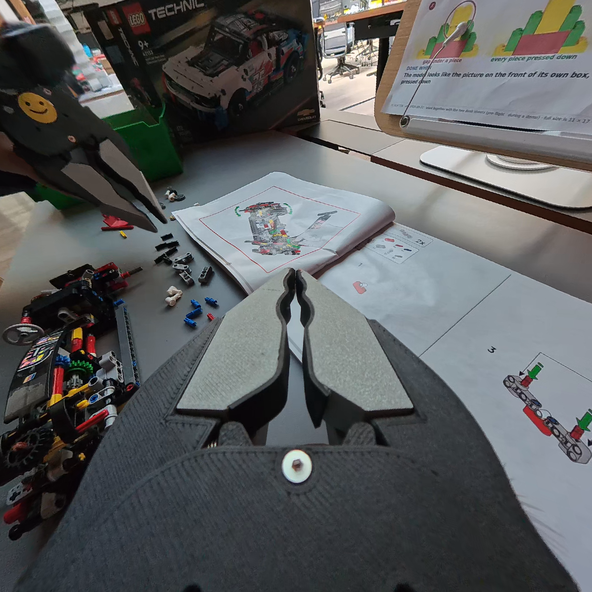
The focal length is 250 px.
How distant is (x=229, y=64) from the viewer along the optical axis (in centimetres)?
55.9

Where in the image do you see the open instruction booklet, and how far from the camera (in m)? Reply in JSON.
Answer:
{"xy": [288, 230], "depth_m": 0.303}

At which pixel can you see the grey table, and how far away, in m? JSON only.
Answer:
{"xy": [320, 166], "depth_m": 0.441}

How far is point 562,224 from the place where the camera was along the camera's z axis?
0.262 metres

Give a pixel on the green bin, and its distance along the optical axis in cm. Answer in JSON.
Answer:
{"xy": [150, 144], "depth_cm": 48.4}

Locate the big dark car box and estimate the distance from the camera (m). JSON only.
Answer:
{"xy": [224, 64], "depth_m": 0.558}

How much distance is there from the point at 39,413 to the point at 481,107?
0.444 meters

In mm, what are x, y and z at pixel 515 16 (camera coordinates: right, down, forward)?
(204, -260, 231)

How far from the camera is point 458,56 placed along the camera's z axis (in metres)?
0.268

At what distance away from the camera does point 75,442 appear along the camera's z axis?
16.1cm

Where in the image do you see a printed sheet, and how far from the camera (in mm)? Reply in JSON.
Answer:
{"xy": [480, 64], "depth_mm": 254}

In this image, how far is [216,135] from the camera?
66.4 centimetres

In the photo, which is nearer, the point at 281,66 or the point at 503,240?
the point at 503,240

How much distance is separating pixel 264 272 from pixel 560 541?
24.0 cm

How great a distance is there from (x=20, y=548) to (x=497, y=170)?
1.844 ft

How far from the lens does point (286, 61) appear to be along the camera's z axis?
1.805ft

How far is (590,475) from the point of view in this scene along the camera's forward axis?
0.125m

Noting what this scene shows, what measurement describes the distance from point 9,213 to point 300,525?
435.7 cm

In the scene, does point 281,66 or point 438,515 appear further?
point 281,66

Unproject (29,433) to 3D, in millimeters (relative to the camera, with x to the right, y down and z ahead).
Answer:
(-146, 75, 136)

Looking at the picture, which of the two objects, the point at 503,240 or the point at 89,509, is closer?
the point at 89,509

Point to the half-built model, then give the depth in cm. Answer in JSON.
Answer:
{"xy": [64, 368], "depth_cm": 18.9}

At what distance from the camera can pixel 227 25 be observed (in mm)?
512
